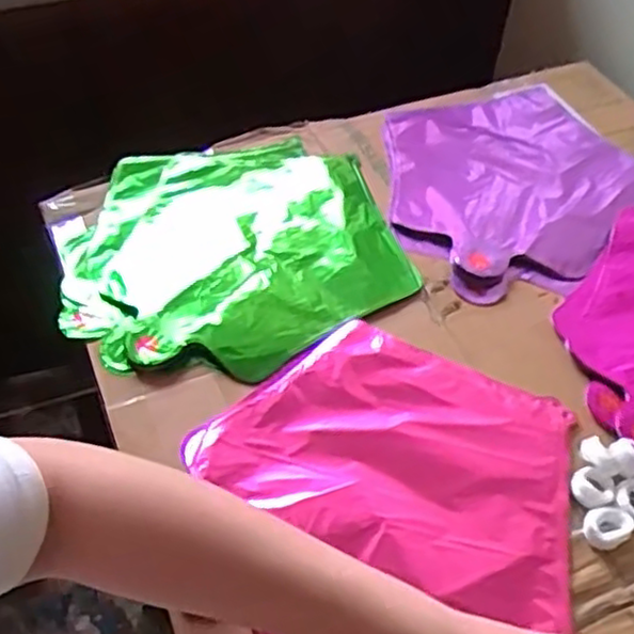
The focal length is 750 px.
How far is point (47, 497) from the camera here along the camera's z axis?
0.337 m

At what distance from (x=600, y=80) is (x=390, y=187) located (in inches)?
11.78

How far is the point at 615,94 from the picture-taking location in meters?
0.776

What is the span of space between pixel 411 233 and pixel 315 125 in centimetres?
17.3

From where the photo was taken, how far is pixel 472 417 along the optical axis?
0.502 meters

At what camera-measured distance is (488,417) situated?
0.502 m

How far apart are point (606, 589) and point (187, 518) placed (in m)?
0.252

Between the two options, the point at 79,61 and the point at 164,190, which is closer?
the point at 164,190

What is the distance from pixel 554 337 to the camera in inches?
21.80

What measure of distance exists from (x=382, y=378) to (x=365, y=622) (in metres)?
0.204

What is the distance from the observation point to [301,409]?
503 mm

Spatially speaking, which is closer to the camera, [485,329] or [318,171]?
[485,329]

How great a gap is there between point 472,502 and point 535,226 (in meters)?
0.259

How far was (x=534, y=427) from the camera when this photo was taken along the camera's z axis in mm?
499

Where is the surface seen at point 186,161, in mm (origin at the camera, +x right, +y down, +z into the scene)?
(-118, -139, 669)

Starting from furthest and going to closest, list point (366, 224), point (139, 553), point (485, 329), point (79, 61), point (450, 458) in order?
point (79, 61)
point (366, 224)
point (485, 329)
point (450, 458)
point (139, 553)

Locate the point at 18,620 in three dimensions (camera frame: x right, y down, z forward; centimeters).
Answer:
(-36.6, 37.3, 89.8)

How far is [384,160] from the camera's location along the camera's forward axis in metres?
0.684

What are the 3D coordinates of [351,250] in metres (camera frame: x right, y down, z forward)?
(0.027, -0.053, 0.604)

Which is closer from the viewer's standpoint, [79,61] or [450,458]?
[450,458]

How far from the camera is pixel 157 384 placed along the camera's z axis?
52.0 centimetres

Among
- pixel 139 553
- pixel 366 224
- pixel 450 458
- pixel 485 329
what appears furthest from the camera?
pixel 366 224

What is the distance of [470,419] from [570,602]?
0.408 ft
